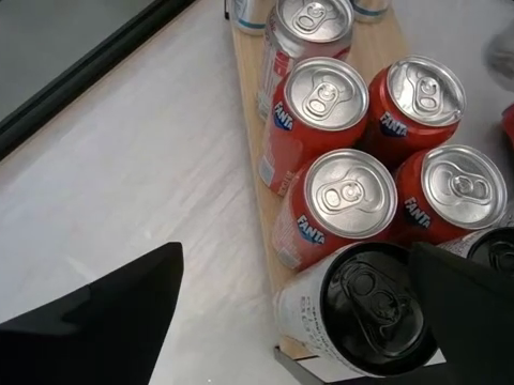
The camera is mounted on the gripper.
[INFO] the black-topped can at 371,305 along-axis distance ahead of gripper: 1 in.
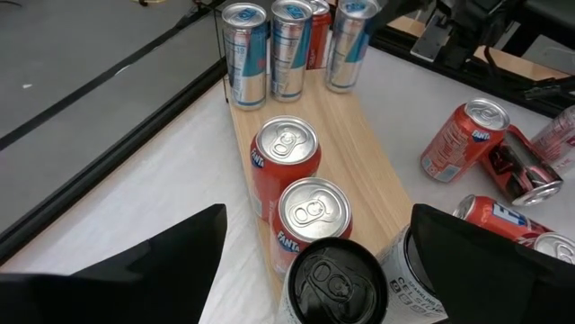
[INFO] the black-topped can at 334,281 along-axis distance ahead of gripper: 1 in.
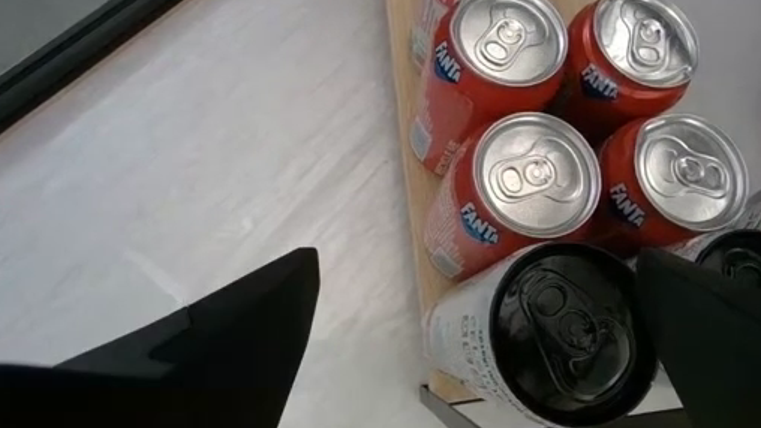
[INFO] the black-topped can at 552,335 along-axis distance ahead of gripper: 1 in.
